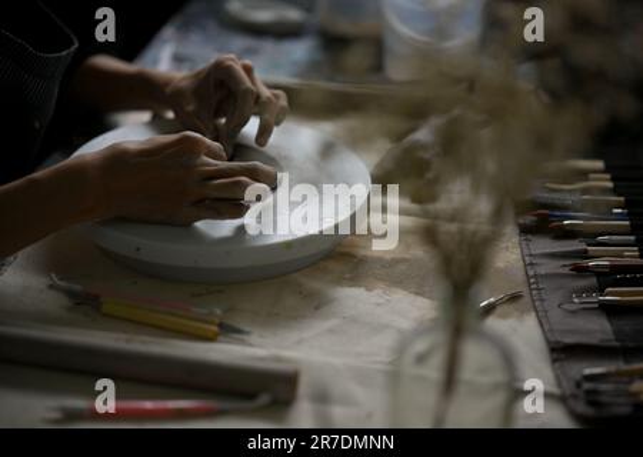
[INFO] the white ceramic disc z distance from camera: 125 cm
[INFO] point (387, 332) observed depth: 122 cm
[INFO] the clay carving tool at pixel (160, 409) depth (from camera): 111 cm
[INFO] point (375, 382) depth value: 116 cm
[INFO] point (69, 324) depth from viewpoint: 121 cm
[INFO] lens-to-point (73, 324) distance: 121 cm
